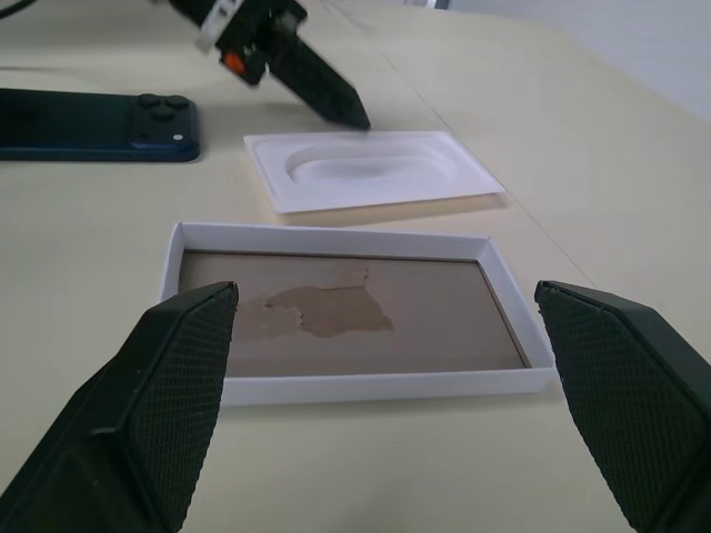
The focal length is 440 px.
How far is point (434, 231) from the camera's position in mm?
271

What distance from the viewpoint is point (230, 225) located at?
22.5 cm

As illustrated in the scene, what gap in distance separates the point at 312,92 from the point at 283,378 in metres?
0.221

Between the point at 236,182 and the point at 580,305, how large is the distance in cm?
23.5

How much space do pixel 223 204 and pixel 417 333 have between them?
0.137 meters

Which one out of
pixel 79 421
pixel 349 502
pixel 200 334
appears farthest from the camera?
pixel 349 502

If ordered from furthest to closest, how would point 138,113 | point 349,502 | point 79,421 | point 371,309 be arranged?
point 138,113 → point 371,309 → point 349,502 → point 79,421

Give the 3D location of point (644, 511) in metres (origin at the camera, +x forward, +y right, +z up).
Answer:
(0.065, 0.045, -0.037)

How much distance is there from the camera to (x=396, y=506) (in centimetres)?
15.0

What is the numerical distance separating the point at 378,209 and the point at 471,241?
0.204 ft

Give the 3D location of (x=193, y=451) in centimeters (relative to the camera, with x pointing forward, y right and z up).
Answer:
(7.3, -2.6, -3.1)

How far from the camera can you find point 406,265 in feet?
0.805

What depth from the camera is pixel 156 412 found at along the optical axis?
0.062m

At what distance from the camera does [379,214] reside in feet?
0.906

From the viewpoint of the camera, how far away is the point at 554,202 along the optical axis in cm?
31.9

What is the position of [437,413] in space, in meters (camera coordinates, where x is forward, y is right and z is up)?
(0.182, 0.036, -0.061)

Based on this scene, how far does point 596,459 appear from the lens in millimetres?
78

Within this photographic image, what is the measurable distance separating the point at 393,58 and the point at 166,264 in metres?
0.397

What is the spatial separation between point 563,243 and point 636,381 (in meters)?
0.238

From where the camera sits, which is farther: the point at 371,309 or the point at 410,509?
the point at 371,309

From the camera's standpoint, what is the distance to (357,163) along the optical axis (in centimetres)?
31.5

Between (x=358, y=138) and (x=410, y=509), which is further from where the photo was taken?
(x=358, y=138)
